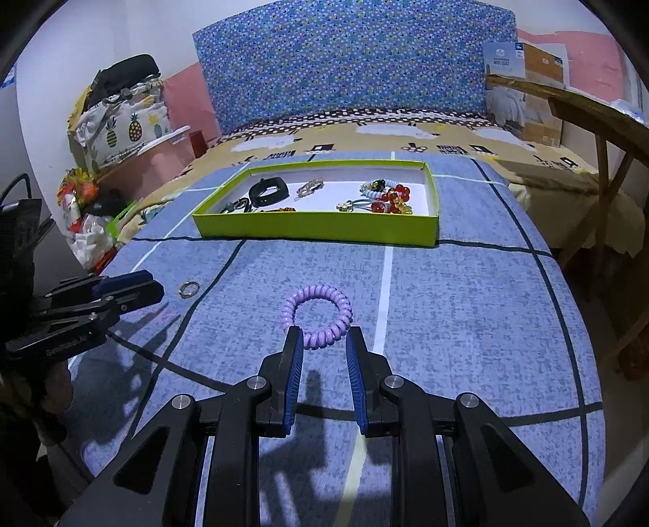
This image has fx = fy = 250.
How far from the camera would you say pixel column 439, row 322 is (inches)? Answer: 6.2 in
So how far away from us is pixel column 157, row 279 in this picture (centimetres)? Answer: 24.4 cm
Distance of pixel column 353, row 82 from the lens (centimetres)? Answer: 108.5 cm
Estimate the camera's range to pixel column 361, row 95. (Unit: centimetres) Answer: 113.9 cm
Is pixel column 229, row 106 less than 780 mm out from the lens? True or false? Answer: false
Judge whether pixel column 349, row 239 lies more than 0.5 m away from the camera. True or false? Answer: false
